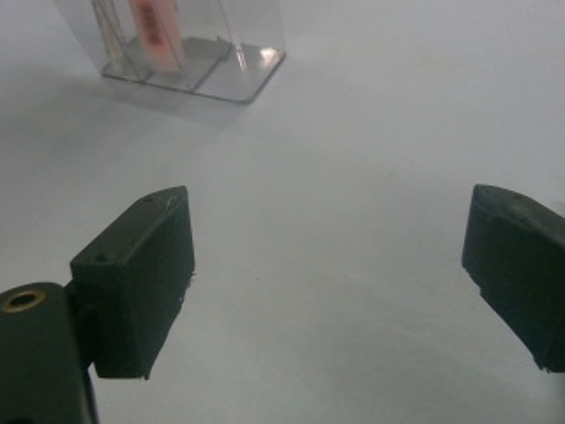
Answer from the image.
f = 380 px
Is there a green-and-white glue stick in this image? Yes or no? No.
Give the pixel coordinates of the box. column 219, row 53
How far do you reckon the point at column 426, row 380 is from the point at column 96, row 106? The actual distance between the point at column 426, row 380 and the point at column 96, row 106 is close to 25.1 centimetres.
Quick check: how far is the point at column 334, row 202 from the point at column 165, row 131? The real-world distance between the point at column 334, row 202 and the point at column 165, row 131 is approximately 11.6 centimetres.
